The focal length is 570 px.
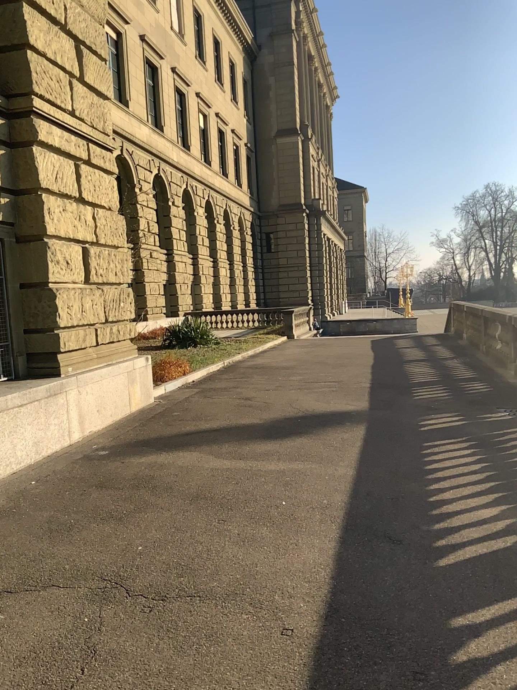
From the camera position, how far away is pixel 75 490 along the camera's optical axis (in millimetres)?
4758

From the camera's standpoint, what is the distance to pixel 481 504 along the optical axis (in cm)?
425

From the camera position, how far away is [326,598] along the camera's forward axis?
301cm

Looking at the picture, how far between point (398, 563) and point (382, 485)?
4.46 feet

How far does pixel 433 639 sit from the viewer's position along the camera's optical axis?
2.65m

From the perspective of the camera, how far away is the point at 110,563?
3.40 metres

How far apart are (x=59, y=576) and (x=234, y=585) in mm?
1016

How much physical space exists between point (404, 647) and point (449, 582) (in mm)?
731

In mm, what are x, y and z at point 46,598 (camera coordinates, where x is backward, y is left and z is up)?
(-3018, 1117, -1377)

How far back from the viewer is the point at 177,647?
2.58 m

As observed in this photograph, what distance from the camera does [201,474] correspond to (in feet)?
16.3

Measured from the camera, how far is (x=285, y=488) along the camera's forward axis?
4.66 meters

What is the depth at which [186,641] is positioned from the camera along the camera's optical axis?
8.61ft

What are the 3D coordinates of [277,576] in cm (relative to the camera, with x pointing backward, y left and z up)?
(-324, -11, -136)

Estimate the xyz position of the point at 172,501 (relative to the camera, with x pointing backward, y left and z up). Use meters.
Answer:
(-4.34, 0.65, -1.24)
